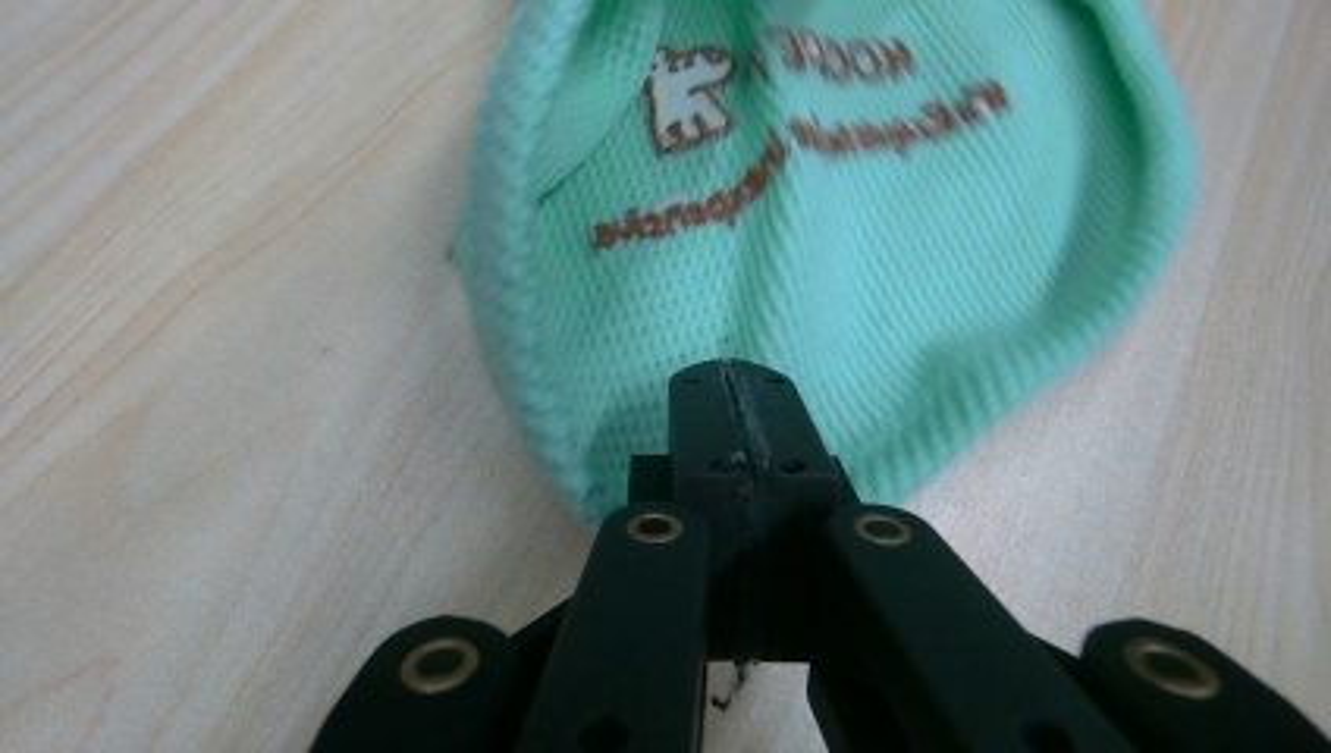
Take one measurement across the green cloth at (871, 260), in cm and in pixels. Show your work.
Actual span ≈ 13.5 cm
Edges: (456, 260), (1166, 260)
Span in pixels = 1166 - 456 = 710 px
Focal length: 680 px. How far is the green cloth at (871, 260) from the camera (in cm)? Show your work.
Distance from the camera = focal length * actual span / span in pixels = 680 * 13.5 / 710 = 12.9 cm
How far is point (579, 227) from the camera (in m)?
0.10
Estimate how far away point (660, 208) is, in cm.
10.5
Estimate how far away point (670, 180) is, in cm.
10.8
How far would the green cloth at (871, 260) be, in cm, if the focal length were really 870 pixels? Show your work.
Distance from the camera = focal length * actual span / span in pixels = 870 * 13.5 / 710 = 16.5 cm
